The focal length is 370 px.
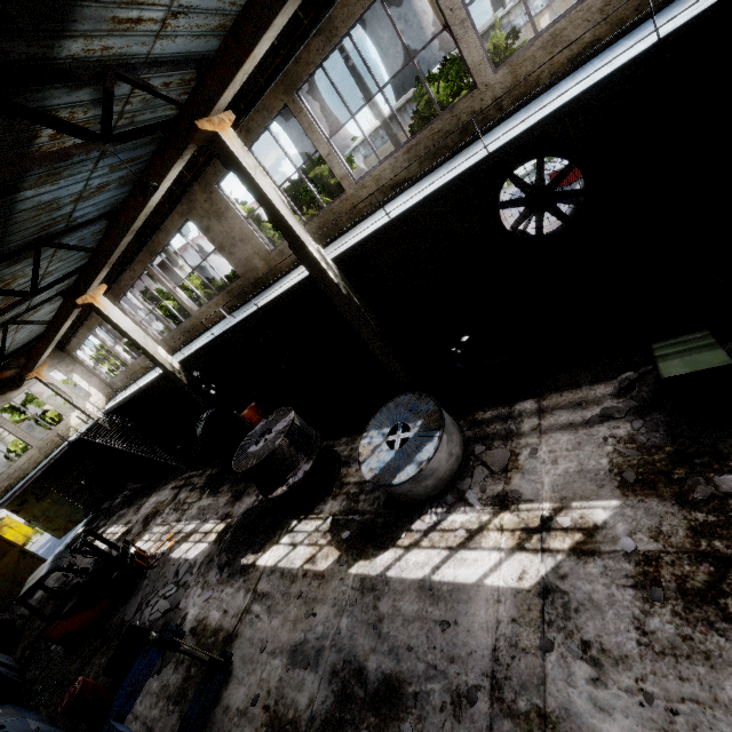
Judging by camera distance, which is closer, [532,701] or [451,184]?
[532,701]

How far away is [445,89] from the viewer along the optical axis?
1995 cm

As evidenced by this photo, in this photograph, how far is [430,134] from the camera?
9.00m

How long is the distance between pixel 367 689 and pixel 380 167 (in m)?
11.0

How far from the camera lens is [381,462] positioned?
7.17 meters

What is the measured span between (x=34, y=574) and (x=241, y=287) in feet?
37.0

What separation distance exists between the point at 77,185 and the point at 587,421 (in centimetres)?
1384

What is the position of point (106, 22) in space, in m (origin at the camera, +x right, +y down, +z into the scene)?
(-4.44, -5.89, 6.28)

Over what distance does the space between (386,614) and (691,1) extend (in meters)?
10.7

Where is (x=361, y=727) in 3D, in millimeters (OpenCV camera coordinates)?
(-53, 4826, 4879)

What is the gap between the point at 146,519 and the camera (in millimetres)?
15672

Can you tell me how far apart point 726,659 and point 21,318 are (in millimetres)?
24064

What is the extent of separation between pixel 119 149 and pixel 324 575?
12133mm

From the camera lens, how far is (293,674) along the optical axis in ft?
20.0

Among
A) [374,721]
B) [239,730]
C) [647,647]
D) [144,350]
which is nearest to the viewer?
[647,647]

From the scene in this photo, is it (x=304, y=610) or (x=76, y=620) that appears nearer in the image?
(x=304, y=610)

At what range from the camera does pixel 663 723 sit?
11.1ft

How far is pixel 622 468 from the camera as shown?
527cm

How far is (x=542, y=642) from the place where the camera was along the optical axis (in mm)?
4355

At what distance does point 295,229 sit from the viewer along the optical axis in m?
8.48

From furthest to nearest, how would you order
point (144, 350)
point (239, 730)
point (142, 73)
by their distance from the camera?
point (144, 350), point (142, 73), point (239, 730)

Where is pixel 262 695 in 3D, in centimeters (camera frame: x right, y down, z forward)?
(-174, 553, 614)

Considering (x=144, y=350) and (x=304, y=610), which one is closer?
(x=304, y=610)
